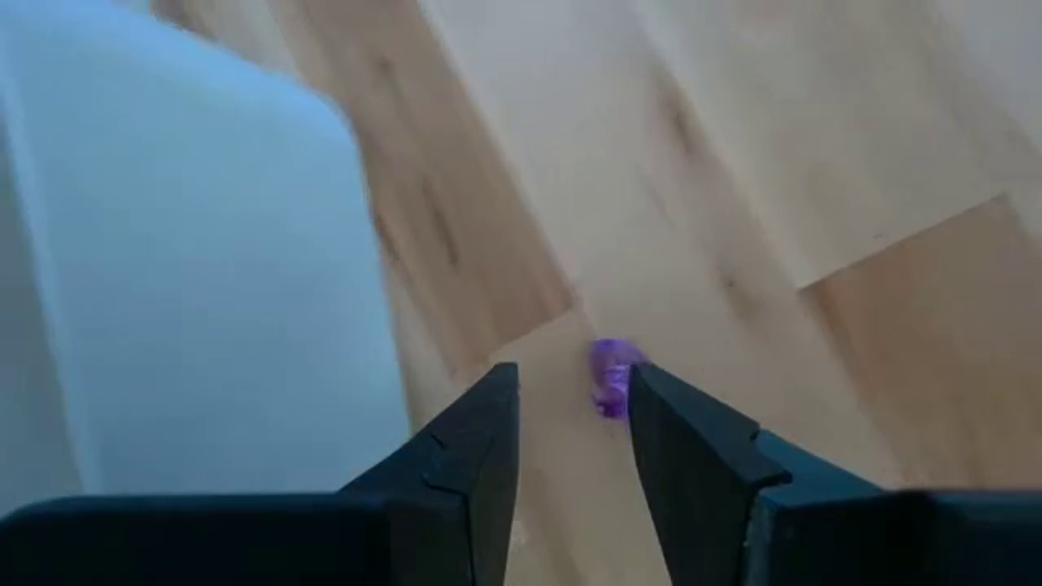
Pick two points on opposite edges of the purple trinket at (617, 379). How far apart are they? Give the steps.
True size ≈ 2.0 cm
Edge pixels: (617, 339), (617, 419)
Size in pixels = 419 − 339 = 80 px
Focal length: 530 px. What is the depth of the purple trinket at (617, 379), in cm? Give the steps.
Depth = focal length × true size / size in pixels = 530 × 2.0 / 80 = 13.2 cm
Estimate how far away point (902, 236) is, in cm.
10.2
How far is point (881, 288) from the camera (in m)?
0.104
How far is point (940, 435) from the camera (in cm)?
10.3
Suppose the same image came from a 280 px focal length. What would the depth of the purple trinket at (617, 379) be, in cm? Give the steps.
Depth = focal length × true size / size in pixels = 280 × 2.0 / 80 = 7.0 cm
